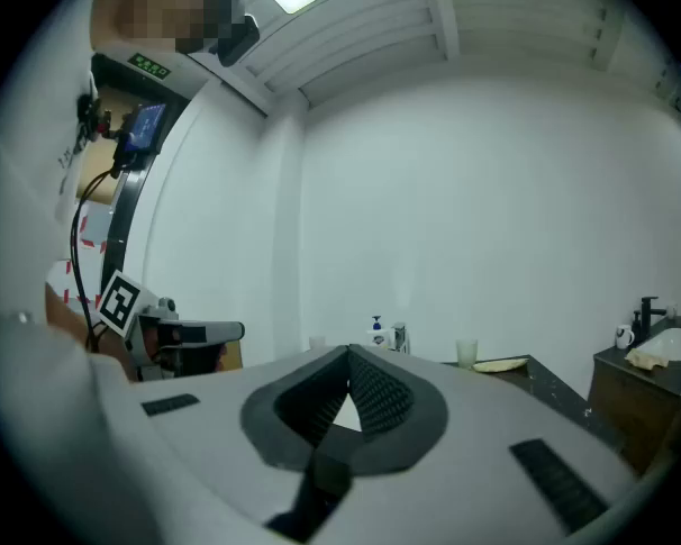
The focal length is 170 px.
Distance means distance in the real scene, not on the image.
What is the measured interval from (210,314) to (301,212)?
0.814 m

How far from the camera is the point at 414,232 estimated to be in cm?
71.3

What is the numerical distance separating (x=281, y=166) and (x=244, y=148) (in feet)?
1.583

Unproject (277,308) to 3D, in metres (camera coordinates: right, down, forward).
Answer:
(-0.313, 0.179, 0.810)

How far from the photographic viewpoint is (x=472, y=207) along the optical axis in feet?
1.939

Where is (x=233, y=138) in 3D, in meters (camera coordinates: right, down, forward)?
(-0.815, -0.986, 0.943)

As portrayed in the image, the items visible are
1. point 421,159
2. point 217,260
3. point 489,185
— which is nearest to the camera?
point 489,185

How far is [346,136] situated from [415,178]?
24.03 inches

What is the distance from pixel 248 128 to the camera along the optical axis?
1048mm

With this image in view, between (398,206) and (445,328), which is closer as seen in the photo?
(445,328)

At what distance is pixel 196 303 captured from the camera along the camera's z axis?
75.4cm

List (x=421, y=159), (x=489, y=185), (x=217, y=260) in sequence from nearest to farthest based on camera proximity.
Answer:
(x=489, y=185)
(x=421, y=159)
(x=217, y=260)

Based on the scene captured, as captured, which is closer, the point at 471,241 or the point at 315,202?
the point at 471,241

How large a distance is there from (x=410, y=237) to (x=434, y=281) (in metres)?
0.219

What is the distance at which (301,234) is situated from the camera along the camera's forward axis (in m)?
1.028

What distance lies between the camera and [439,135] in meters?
0.670

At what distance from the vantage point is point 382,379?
7.3 centimetres

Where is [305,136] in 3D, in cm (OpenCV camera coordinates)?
(-30.4, -112.5, 116.3)

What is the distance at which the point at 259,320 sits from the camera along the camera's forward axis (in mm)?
833

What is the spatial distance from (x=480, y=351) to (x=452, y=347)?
117 mm

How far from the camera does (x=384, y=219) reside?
2.580 feet

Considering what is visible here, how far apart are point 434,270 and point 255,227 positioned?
971mm

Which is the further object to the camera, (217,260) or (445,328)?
(217,260)
